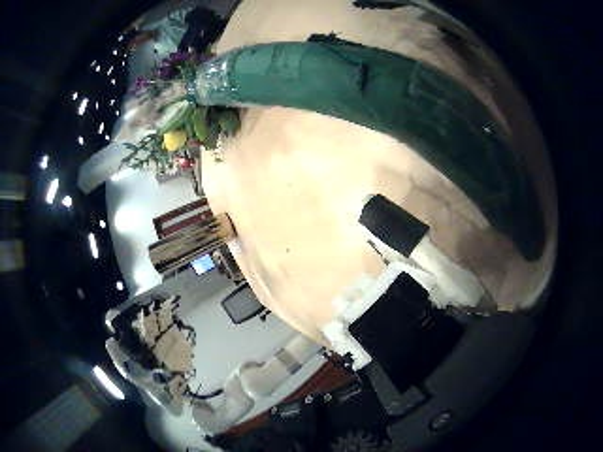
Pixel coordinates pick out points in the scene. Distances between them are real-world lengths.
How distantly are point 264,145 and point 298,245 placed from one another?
0.454ft

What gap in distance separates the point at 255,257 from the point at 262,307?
1.794 metres

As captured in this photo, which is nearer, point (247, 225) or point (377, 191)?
point (377, 191)

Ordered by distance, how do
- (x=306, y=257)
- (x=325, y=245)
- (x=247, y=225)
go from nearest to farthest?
(x=325, y=245)
(x=306, y=257)
(x=247, y=225)

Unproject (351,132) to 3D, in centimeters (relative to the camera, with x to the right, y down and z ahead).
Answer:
(3.8, -6.3, 8.6)

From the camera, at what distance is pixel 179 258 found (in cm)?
33.5

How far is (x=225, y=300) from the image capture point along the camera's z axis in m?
1.683

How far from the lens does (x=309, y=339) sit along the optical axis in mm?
394

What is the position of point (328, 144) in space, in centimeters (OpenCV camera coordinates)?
(2.5, -6.2, 10.3)

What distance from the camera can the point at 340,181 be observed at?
0.111m

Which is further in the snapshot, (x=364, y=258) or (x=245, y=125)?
(x=245, y=125)

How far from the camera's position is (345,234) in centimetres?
12.7

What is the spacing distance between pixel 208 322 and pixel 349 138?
2.795 m

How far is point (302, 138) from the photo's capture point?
0.391 feet

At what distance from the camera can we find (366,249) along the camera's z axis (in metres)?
0.115

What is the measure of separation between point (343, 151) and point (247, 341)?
95.30 inches

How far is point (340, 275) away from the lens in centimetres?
15.3

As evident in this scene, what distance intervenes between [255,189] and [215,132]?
11.4 cm

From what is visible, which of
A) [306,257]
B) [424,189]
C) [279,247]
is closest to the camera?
[424,189]

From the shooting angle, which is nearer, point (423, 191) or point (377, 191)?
point (423, 191)

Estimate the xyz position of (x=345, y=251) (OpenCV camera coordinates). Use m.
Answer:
(0.047, 0.028, 0.134)

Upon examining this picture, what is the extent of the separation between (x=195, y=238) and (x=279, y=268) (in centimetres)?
28.7

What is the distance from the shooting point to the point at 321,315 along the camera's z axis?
0.231 meters
